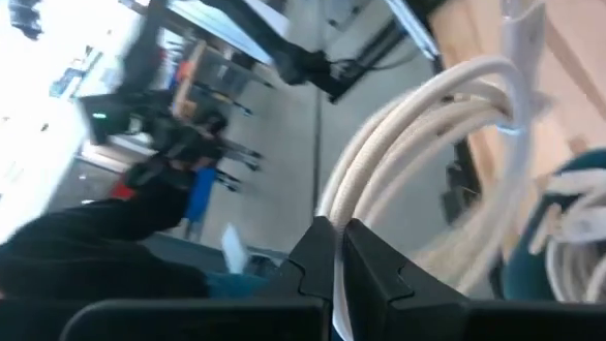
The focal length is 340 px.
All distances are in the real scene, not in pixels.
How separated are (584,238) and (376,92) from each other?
206.4cm

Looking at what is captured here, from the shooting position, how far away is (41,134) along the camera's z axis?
3.357m

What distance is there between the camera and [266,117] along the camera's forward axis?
158.45 inches

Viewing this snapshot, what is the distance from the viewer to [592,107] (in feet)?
1.112

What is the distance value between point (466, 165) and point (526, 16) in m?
0.339

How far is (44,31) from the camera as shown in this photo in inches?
135.50

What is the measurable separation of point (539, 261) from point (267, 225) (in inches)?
107.14

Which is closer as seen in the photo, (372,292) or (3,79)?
(372,292)

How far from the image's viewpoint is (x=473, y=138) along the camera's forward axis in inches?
17.66

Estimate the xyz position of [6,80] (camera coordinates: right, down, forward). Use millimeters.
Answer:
(-2829, -863, 3214)

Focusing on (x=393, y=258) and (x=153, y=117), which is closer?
(x=393, y=258)

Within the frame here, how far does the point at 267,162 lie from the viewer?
11.411ft

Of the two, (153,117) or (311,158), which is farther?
(311,158)

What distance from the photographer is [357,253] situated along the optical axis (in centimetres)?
8.0

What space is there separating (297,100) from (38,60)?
8.667 ft

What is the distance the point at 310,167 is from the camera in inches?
103.75

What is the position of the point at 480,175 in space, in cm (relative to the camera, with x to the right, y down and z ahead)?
(22.4, 0.6, 42.1)
